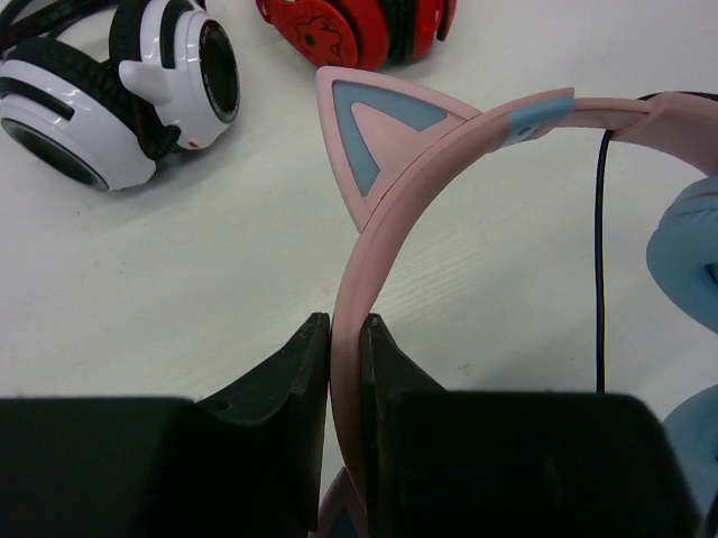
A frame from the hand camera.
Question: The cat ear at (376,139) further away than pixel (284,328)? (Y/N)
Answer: N

